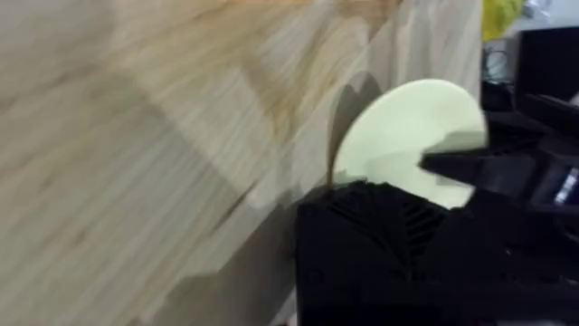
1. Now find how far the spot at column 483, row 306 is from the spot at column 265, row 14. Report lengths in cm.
around 13.0 cm
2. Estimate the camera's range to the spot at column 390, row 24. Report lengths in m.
around 0.249 m
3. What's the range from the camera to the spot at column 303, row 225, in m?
around 0.153 m
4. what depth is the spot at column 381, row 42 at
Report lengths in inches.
around 9.3 in
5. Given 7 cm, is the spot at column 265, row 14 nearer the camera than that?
no
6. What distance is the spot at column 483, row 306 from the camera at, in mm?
around 103 mm
